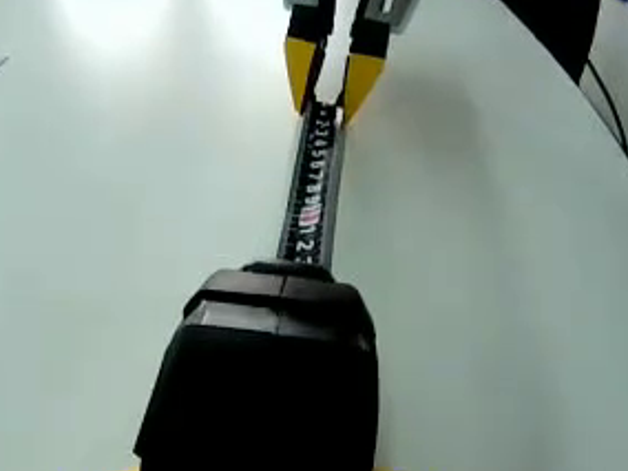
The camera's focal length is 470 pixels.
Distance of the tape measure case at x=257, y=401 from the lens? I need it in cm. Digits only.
7.6

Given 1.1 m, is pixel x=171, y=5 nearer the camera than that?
yes

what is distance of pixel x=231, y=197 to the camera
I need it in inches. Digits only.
9.2

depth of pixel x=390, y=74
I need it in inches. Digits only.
14.6

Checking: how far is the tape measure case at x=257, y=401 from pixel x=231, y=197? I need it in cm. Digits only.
16.9

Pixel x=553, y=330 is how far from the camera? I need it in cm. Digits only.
19.6

